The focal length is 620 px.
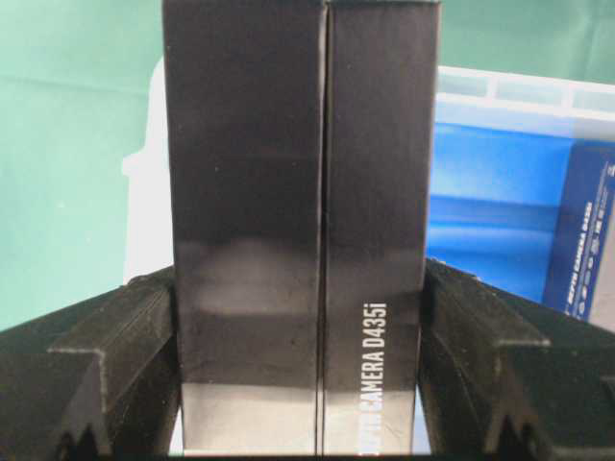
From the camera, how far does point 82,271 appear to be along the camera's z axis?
57.1 cm

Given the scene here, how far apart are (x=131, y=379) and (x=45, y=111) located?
1.677ft

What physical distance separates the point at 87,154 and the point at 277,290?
0.474 m

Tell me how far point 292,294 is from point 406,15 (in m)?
0.055

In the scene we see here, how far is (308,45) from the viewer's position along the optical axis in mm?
109

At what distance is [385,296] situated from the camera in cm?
12.1

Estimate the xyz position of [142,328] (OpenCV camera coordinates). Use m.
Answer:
(-0.026, 0.015, 0.102)

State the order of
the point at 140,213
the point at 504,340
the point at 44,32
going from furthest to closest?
the point at 44,32 → the point at 140,213 → the point at 504,340

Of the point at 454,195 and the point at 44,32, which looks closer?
the point at 454,195

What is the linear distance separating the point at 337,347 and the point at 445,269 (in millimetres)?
27

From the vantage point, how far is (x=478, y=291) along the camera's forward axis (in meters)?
0.112

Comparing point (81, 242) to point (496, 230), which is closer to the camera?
point (496, 230)

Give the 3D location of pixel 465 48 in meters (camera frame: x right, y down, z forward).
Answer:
(0.132, -0.157, 0.512)

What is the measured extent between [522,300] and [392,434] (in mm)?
42

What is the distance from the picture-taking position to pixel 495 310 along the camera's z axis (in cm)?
10.2

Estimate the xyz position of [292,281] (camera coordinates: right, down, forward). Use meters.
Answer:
(-0.002, 0.008, 0.121)

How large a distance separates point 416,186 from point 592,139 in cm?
36.2

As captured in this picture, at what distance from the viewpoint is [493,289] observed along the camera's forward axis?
4.52 inches

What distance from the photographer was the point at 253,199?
0.380 ft

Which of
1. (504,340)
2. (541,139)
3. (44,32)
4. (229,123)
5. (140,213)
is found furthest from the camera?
(44,32)

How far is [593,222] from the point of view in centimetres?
41.5

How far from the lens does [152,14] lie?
51.5 cm

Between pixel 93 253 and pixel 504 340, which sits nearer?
pixel 504 340
